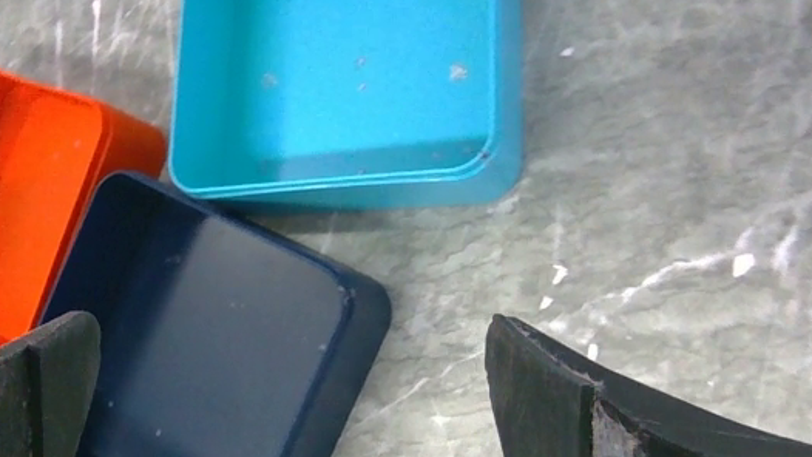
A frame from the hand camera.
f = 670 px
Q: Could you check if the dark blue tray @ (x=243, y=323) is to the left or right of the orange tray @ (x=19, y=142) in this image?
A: Right
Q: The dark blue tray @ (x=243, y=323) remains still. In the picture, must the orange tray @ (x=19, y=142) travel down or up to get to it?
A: Down
